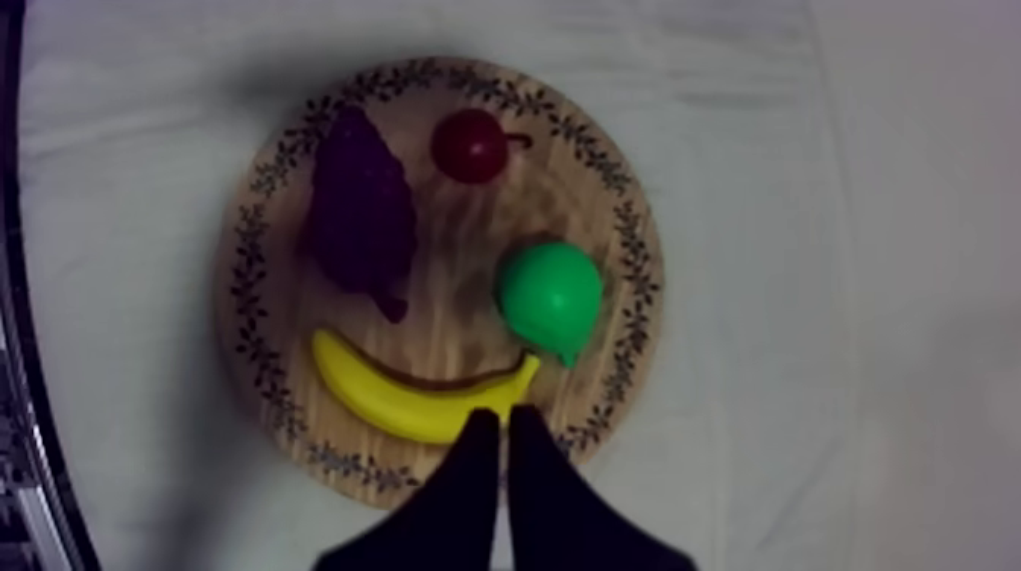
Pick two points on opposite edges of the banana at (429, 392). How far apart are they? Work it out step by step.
Actual size ≈ 12.1 cm
Opposite edges: (324, 380), (515, 403)
Size in pixels = sqrt((515 - 324)^2 + (403 - 380)^2) = 192 px
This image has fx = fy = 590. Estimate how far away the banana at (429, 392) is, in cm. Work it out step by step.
Depth = focal length * actual size / size in pixels = 590 * 12.1 / 192 = 37.2 cm
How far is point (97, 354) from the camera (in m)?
0.304
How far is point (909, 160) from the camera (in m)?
0.461
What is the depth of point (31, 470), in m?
0.282
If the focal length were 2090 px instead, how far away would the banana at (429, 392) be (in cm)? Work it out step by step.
Depth = focal length * actual size / size in pixels = 2090 * 12.1 / 192 = 131.7 cm
